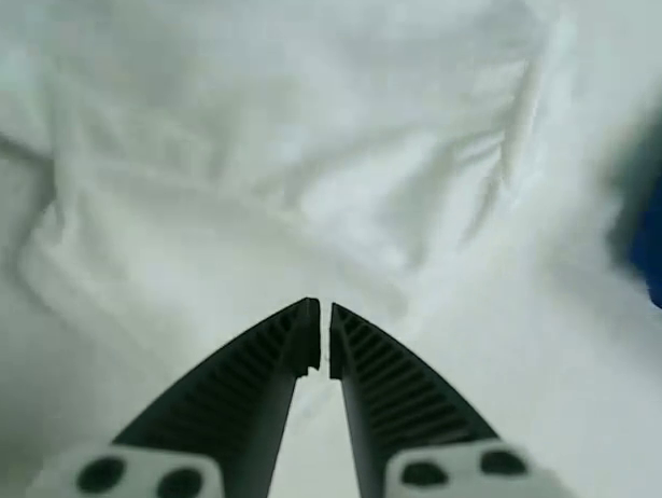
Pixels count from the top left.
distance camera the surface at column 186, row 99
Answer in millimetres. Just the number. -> 189
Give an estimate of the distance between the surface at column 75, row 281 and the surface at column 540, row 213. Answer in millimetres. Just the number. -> 187
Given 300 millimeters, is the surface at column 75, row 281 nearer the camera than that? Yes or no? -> Yes
